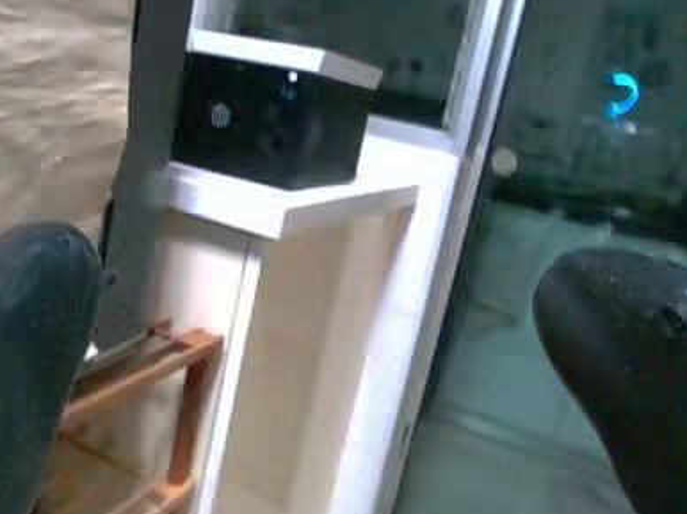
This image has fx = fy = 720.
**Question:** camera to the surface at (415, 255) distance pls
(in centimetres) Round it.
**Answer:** 117 cm.

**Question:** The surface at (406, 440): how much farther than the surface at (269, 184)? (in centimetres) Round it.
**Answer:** 49 cm.

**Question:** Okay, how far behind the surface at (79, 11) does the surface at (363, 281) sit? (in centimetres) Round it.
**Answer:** 62 cm.

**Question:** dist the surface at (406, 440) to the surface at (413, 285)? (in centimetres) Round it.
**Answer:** 31 cm.

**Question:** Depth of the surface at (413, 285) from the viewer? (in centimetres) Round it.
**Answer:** 118 cm.

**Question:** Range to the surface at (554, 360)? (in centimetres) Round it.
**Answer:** 10 cm.

